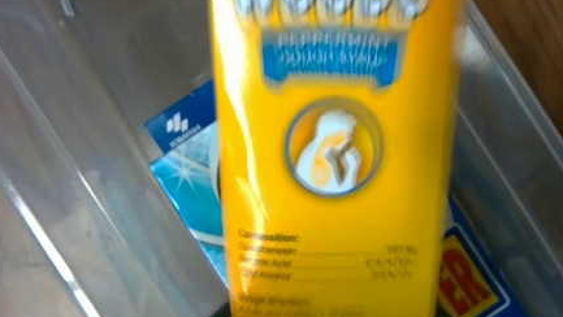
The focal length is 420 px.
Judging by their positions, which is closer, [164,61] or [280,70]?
[280,70]

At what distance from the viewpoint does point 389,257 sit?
0.071 meters

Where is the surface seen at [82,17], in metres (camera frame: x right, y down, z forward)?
(-0.097, -0.069, 0.224)

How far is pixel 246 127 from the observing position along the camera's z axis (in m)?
0.072

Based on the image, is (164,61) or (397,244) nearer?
(397,244)

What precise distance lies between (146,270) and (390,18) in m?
0.186

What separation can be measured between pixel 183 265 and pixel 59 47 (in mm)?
124

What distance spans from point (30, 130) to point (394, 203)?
0.682 ft

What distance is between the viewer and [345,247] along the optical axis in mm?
72

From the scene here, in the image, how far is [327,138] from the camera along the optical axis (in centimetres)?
7.0

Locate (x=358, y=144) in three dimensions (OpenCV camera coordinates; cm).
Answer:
(1.3, -0.2, 6.9)

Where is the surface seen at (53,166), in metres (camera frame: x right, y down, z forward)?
(-0.110, 0.005, 0.220)

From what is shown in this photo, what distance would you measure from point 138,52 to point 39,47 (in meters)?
0.048

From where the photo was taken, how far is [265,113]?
7.1 cm

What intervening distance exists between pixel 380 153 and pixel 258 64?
0.025 meters

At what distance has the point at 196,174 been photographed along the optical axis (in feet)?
0.597

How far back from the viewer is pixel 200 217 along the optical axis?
180mm

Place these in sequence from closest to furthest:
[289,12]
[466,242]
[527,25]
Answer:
[289,12]
[466,242]
[527,25]

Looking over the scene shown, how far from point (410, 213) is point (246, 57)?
0.038 metres

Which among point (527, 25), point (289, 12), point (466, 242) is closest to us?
point (289, 12)

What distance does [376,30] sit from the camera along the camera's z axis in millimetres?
67

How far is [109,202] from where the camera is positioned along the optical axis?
21.7cm

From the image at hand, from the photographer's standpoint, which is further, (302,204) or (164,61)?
(164,61)
